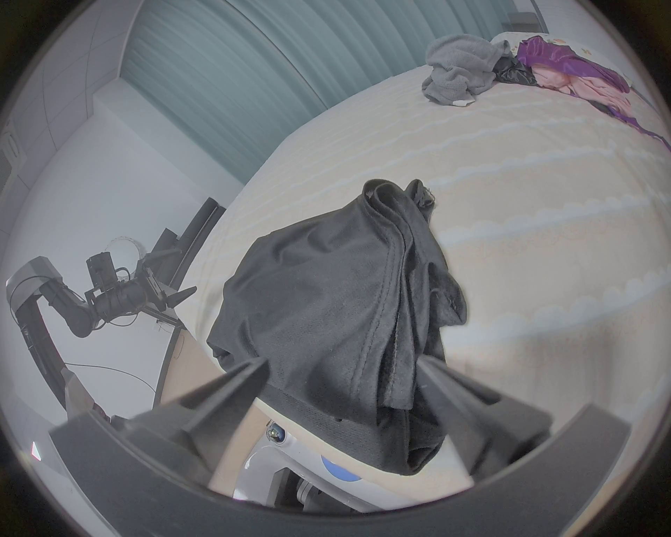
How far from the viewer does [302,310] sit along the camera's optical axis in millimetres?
157

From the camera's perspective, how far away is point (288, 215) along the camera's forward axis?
0.324 m

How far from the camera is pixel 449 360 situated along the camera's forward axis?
0.303 ft

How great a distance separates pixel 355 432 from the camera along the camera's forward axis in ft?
0.292

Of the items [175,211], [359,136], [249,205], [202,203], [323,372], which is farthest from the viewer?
[202,203]

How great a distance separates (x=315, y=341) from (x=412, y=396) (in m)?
0.078

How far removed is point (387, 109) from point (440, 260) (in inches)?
18.91

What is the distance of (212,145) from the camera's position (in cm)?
170.2

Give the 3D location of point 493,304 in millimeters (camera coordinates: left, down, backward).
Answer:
(-101, 23, -91)

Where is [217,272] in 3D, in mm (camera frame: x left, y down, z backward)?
(301, 10, -417)

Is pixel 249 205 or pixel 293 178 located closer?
pixel 293 178

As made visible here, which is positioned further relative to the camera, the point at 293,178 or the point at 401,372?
the point at 293,178

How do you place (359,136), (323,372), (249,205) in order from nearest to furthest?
(323,372) < (359,136) < (249,205)

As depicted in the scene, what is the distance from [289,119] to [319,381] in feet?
6.445

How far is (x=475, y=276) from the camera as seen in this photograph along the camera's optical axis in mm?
106

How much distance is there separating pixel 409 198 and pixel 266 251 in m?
0.190

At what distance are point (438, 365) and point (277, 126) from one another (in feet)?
6.800

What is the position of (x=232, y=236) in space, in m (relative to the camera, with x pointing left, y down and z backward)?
(0.311, -0.098, -0.501)

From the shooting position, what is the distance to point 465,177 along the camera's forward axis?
0.483 feet

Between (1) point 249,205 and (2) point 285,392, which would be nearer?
(2) point 285,392

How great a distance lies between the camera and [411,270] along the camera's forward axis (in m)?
0.124

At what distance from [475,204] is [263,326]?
0.229 metres

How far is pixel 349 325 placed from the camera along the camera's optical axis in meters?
0.125
